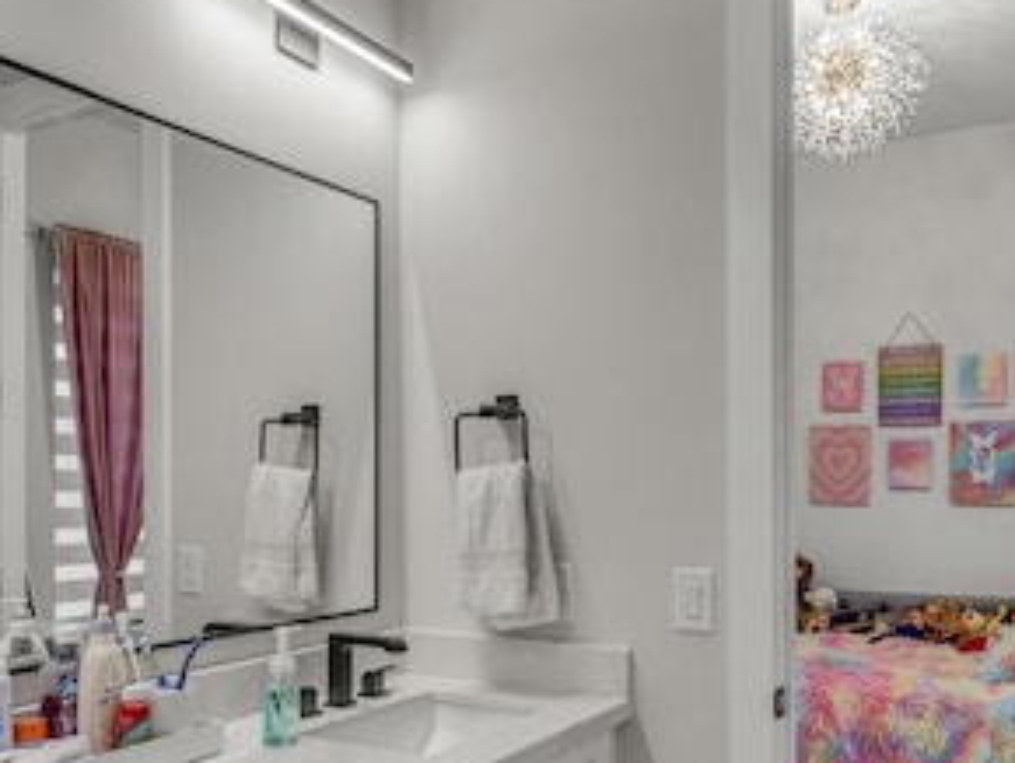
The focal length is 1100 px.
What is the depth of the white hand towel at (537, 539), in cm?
218.2
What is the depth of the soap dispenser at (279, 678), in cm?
182.3
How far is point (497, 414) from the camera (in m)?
2.268
